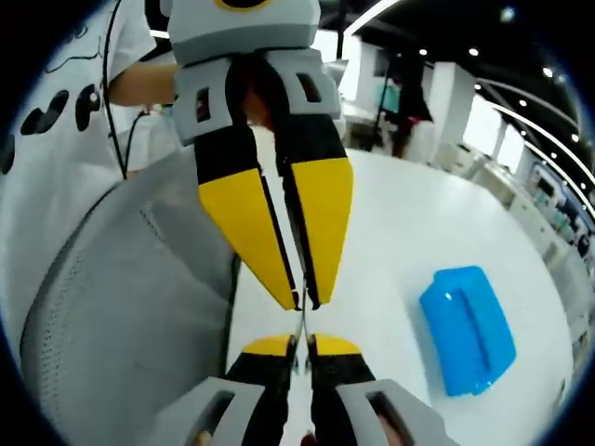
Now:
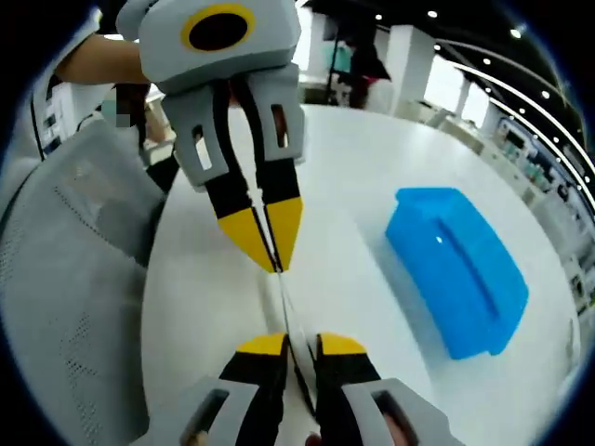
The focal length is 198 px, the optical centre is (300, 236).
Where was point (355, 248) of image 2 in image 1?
[396, 309]
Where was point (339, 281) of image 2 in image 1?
[382, 333]
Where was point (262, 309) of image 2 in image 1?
hidden
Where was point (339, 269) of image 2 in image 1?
[383, 325]
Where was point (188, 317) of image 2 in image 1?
hidden
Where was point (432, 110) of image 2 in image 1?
[470, 154]
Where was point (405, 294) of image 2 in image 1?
[424, 346]
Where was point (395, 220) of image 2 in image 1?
[428, 292]
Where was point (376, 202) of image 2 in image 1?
[416, 270]
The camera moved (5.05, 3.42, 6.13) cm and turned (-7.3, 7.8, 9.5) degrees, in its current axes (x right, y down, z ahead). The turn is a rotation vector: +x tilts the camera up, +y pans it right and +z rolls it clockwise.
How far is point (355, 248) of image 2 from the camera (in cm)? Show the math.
Match in image 1: (396, 309)
Lens distortion: too large to triangulate
Depth by eye ≈ 18.6 cm
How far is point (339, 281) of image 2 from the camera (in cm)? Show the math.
Match in image 1: (382, 333)
Lens distortion: too large to triangulate
Depth by eye ≈ 16.2 cm
